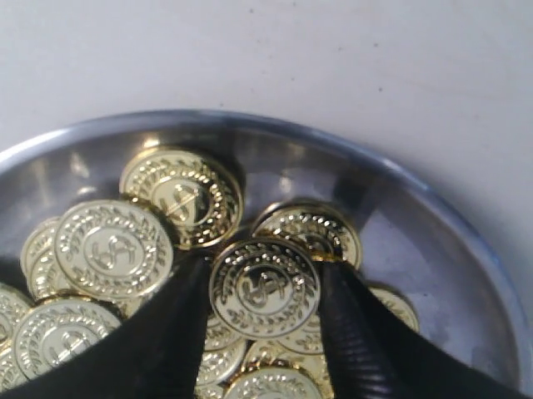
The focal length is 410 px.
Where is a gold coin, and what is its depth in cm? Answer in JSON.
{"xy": [186, 183], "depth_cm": 11.4}
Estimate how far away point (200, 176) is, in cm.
11.3
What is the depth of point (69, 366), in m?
0.066
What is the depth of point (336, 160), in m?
0.107
